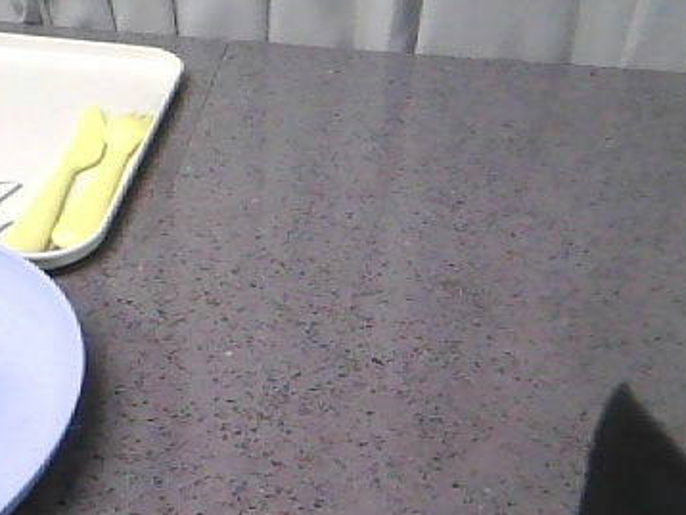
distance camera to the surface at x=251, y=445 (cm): 38.0
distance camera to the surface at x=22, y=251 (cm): 45.2
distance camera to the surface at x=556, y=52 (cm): 71.8
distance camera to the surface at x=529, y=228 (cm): 53.0
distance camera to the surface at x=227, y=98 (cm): 63.6
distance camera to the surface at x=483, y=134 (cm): 61.8
